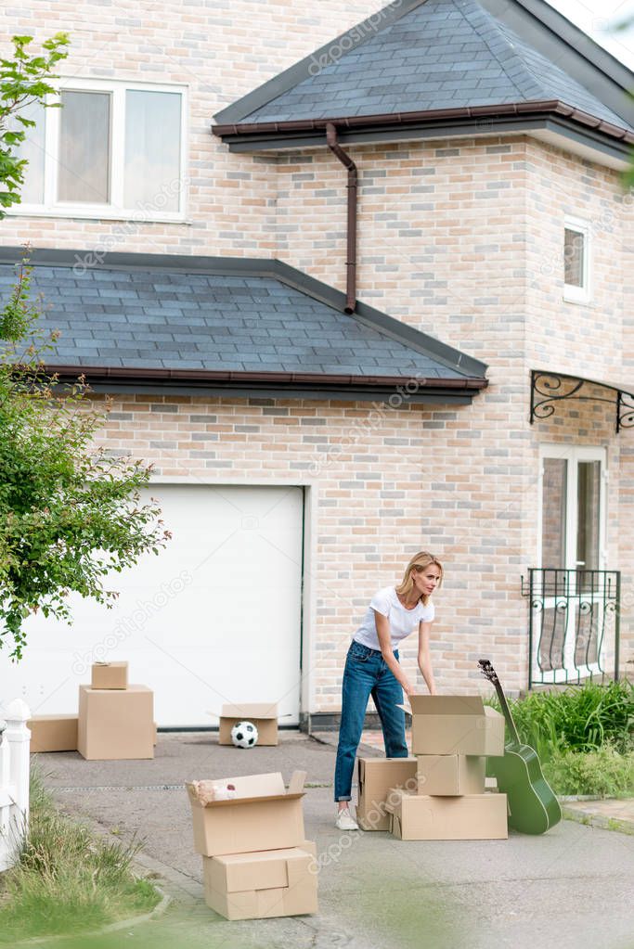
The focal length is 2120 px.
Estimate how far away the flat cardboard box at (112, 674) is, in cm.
1734.1
